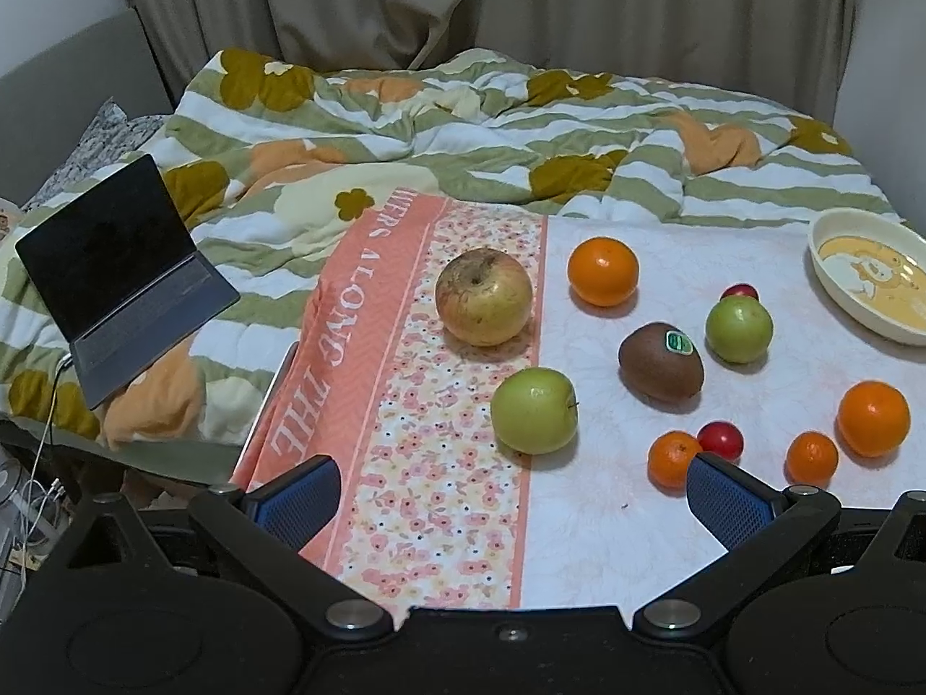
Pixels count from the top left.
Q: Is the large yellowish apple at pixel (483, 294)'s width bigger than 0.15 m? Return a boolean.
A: false
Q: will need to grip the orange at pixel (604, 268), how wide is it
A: 0.057 m
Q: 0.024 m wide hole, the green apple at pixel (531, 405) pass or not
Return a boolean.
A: false
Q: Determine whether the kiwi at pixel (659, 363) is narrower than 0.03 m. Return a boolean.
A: false
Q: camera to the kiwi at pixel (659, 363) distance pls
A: 0.356 m
